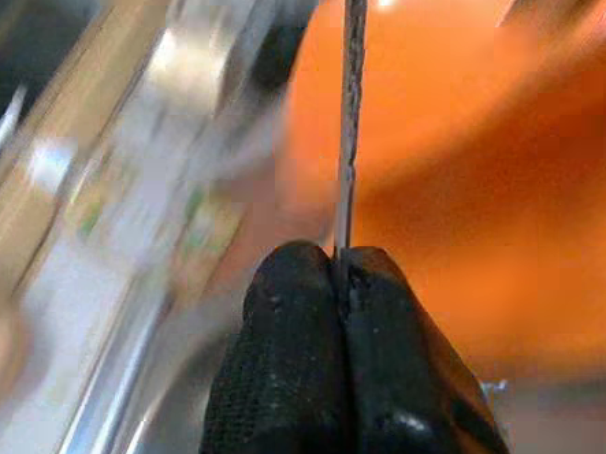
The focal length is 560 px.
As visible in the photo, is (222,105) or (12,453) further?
(222,105)

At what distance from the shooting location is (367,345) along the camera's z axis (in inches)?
2.68

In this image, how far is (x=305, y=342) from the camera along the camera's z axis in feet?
0.218

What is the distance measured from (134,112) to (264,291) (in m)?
0.535

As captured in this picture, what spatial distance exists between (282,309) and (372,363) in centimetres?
1.4

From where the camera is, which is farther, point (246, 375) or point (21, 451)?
point (21, 451)

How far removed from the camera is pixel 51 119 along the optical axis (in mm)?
554

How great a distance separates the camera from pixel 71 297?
47.7cm

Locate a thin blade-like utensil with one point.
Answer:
[356, 75]

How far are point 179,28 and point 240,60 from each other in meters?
0.060

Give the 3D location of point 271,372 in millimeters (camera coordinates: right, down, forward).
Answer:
(-4, 17, 63)

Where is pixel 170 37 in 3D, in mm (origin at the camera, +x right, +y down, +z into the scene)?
(-118, -169, 488)

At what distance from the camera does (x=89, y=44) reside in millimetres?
630

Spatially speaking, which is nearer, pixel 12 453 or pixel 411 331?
pixel 411 331

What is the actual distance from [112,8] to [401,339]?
68.5 cm

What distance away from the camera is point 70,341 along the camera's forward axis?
464mm

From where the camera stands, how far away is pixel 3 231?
46.9cm

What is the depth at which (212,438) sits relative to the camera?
6.1 cm
